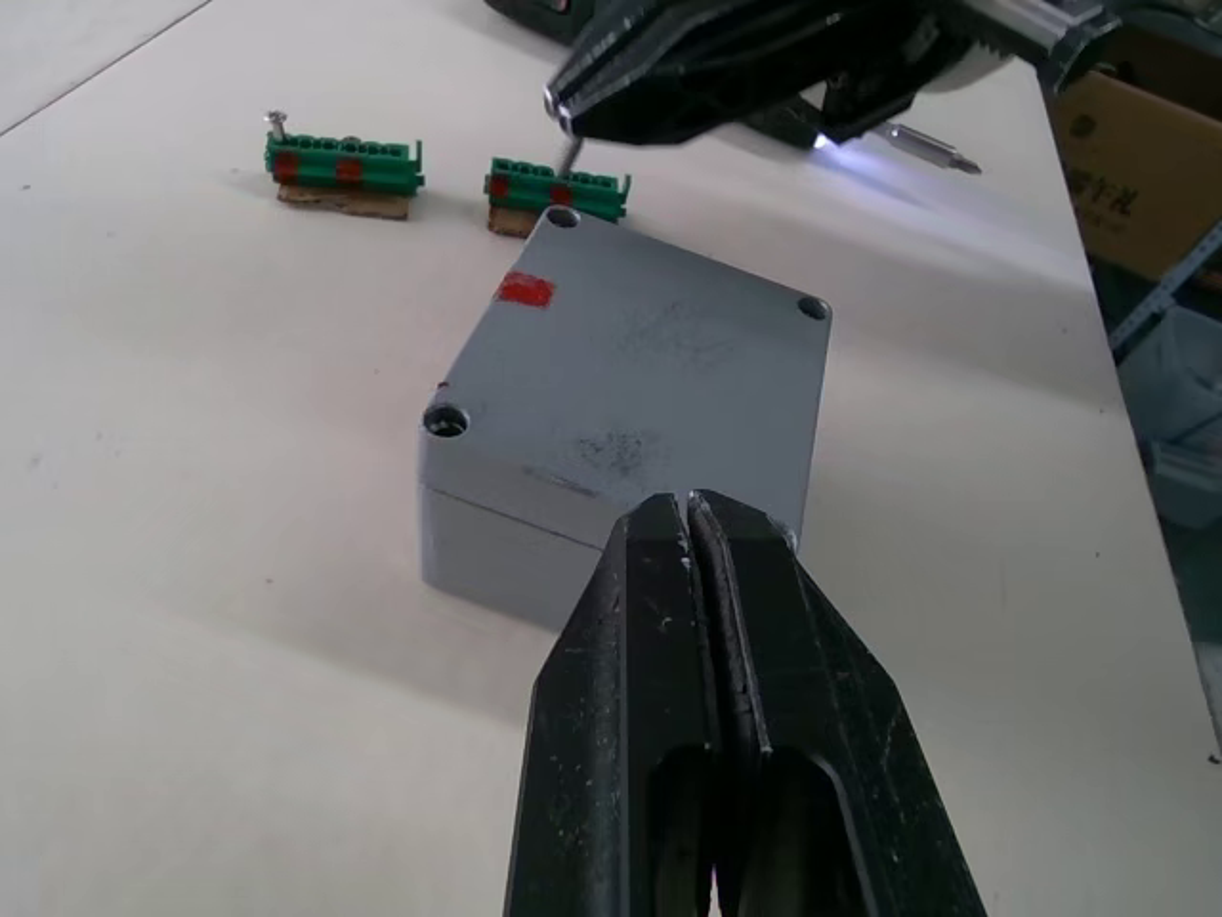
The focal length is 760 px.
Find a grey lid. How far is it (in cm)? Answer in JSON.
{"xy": [632, 363], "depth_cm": 15.9}
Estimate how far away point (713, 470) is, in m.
0.145
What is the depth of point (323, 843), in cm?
14.5
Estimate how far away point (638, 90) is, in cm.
15.5
